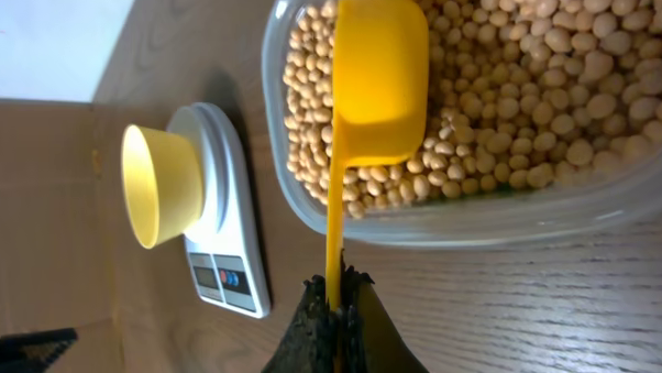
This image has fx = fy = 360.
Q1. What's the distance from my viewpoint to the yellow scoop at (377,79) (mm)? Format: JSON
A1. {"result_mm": 114}

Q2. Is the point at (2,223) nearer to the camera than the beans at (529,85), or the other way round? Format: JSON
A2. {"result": "beans at (529,85)"}

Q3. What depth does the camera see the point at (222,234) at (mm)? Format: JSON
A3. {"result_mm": 352}

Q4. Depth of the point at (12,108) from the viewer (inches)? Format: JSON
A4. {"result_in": 35.0}

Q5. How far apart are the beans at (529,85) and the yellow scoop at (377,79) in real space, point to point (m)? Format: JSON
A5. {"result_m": 0.050}

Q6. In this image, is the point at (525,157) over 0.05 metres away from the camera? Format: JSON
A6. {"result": true}

